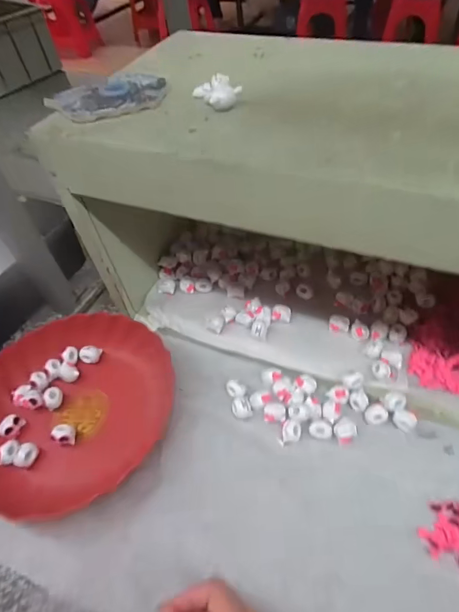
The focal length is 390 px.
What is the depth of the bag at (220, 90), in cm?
36.7
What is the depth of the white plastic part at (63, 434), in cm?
46.2
